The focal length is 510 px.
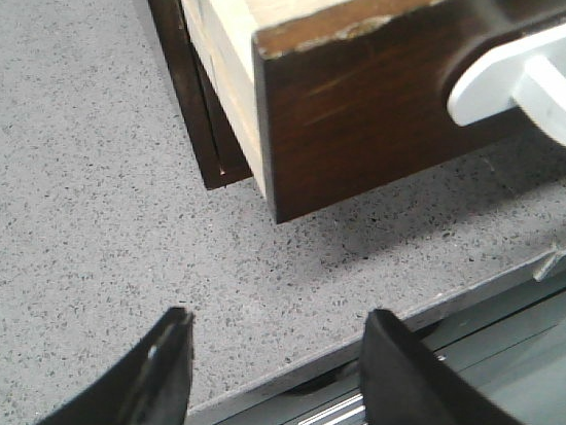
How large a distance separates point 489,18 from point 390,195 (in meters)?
0.20

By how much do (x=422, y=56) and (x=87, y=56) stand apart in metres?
0.34

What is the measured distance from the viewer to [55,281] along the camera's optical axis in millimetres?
297

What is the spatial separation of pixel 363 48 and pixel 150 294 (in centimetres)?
21.5

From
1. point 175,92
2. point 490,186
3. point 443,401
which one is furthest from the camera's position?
point 490,186

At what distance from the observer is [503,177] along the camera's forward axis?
1.035ft

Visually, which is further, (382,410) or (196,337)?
(196,337)

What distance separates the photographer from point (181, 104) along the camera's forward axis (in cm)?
25.5

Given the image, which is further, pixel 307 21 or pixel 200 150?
pixel 200 150

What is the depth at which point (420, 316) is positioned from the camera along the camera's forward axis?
0.28 meters

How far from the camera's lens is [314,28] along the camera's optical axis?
0.11 m

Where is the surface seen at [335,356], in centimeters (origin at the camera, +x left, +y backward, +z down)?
(-2.9, -28.1, 7.9)

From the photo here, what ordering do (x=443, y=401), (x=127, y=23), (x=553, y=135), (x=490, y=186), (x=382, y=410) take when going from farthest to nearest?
(x=127, y=23)
(x=490, y=186)
(x=553, y=135)
(x=382, y=410)
(x=443, y=401)

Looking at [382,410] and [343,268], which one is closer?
[382,410]

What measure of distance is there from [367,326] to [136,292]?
0.692ft

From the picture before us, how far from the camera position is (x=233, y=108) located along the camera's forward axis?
18.0cm

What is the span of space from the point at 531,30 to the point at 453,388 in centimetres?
10.1

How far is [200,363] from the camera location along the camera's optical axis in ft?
0.88

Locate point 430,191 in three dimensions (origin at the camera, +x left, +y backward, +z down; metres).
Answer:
(-0.091, -0.315, -0.013)

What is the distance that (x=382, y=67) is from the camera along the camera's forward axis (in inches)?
4.91

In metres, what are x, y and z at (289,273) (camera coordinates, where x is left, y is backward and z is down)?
(-0.004, -0.294, 0.035)

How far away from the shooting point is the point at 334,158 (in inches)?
5.87

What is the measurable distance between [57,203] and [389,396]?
11.28 inches
